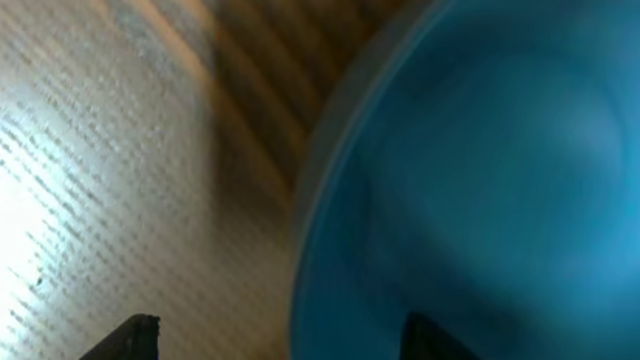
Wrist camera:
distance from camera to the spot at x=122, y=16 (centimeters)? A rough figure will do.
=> 12 centimeters.
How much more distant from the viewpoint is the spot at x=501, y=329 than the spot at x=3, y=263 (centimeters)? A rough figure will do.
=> 4 centimeters.
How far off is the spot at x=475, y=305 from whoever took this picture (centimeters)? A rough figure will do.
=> 17 centimeters.
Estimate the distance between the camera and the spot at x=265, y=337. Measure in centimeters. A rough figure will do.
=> 17 centimeters.
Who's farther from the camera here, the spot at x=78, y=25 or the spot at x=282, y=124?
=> The spot at x=282, y=124.
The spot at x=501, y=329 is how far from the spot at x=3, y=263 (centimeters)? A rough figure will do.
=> 16 centimeters.
